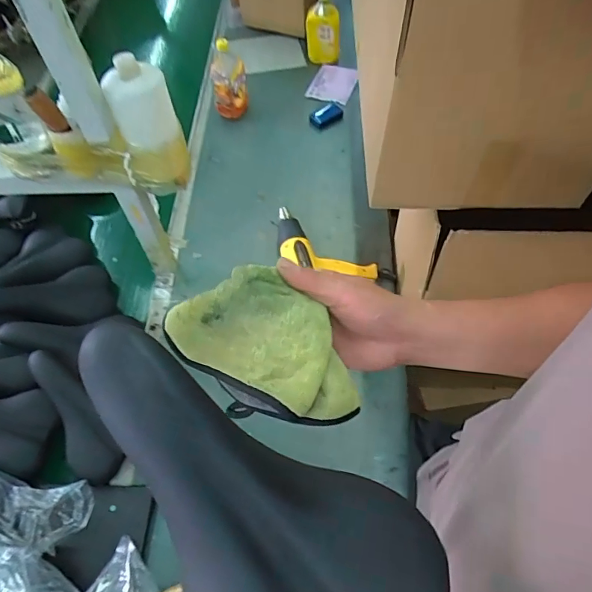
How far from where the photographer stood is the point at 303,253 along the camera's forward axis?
97.9cm

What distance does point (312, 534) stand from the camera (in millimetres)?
247

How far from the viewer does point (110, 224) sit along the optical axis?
3.745 ft

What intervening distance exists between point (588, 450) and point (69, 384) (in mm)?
808

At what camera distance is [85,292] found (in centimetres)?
97.9

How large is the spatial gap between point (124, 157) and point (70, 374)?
0.408 m

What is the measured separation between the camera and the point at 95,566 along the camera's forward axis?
0.714 meters

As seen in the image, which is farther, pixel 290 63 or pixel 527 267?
pixel 290 63

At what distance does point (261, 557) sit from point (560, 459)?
187 millimetres

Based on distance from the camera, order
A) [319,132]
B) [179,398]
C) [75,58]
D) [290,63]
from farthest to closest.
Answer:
1. [290,63]
2. [319,132]
3. [75,58]
4. [179,398]

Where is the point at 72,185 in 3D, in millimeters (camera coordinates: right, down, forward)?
(-403, -199, 802)

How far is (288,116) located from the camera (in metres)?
1.361

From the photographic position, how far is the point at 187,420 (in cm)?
24.1

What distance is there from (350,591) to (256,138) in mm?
1273

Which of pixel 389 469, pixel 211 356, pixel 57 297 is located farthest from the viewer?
pixel 57 297

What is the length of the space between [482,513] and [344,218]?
88.8 cm

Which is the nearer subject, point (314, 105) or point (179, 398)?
point (179, 398)

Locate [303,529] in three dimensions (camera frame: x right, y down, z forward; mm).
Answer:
(4, 129, 246)

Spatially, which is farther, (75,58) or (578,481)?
(75,58)

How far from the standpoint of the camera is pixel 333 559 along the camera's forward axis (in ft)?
0.810

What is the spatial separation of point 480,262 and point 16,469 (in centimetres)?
85.1

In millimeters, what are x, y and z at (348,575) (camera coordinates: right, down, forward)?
(29, 155, 247)

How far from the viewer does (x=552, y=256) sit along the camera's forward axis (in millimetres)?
610
